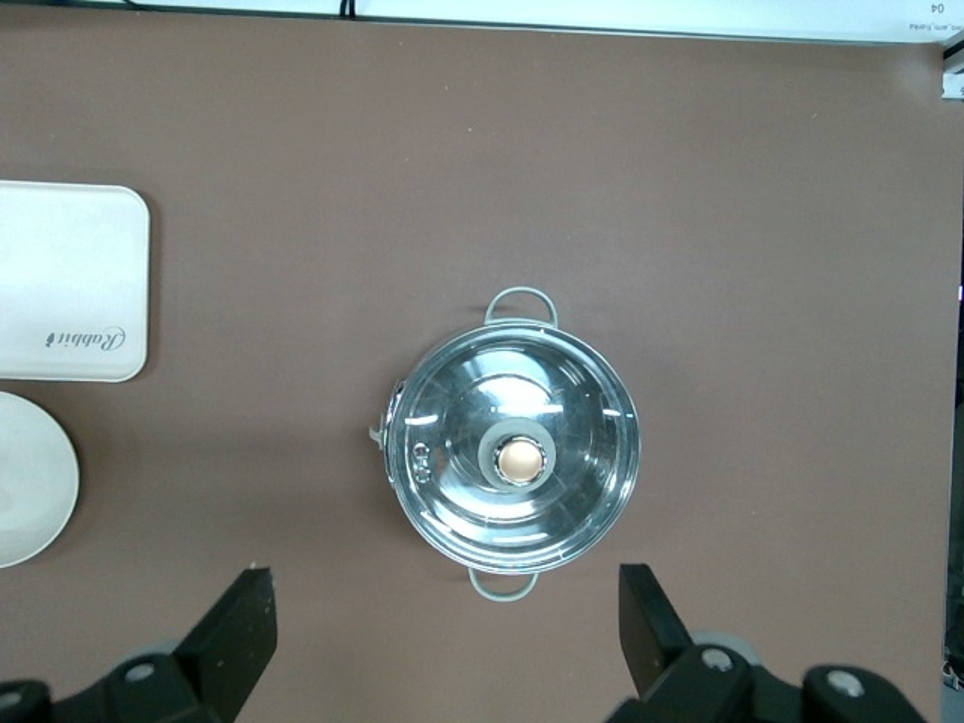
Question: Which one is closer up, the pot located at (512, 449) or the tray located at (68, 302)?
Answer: The pot

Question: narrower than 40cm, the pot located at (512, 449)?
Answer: Yes

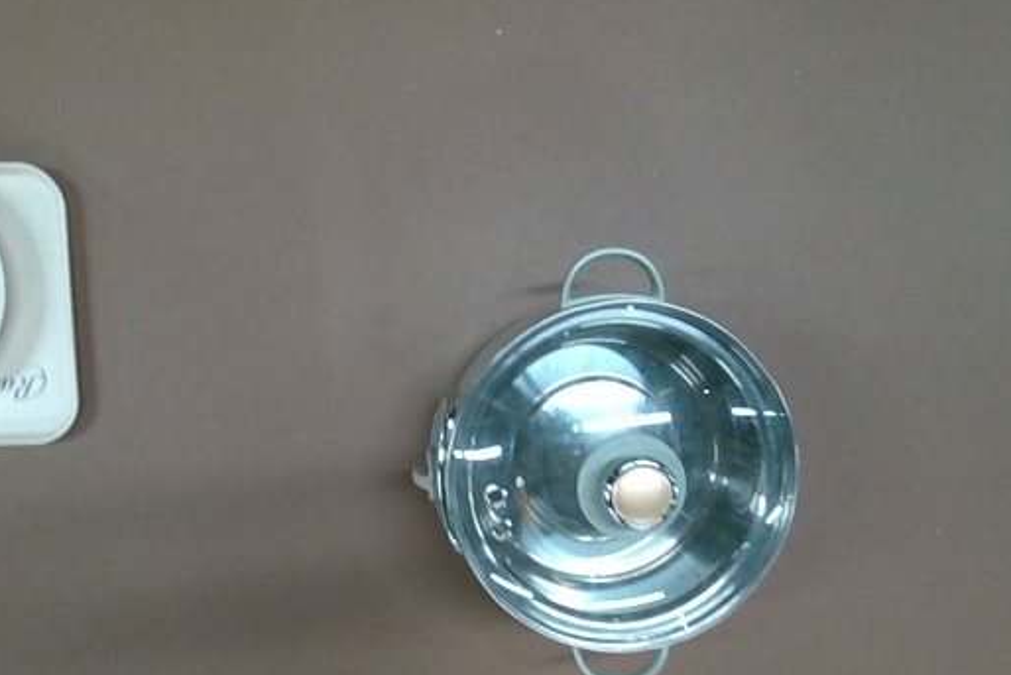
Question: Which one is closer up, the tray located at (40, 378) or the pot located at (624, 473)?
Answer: The pot

